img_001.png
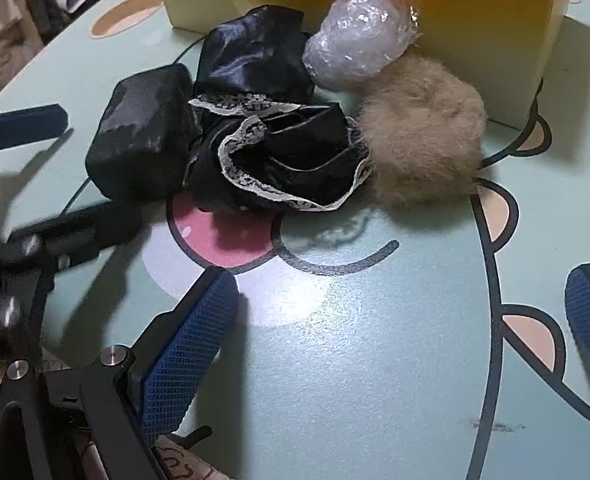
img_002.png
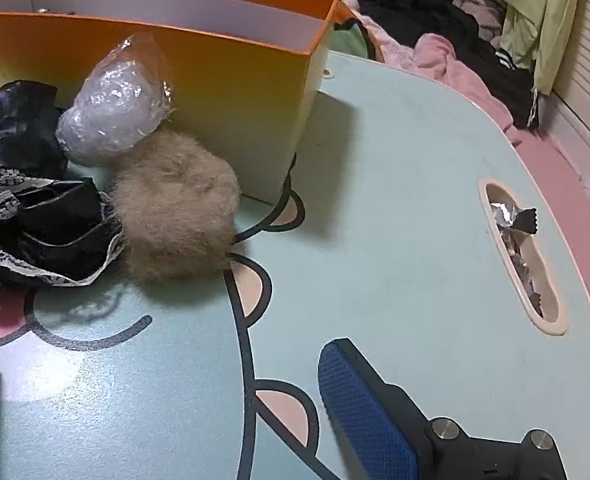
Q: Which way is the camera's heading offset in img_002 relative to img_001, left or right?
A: Right
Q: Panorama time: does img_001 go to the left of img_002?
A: Yes
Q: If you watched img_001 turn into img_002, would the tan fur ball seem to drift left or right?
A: Left
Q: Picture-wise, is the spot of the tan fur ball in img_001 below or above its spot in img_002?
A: Above
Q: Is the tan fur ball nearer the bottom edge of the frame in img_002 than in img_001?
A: Yes
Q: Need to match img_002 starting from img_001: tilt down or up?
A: Up
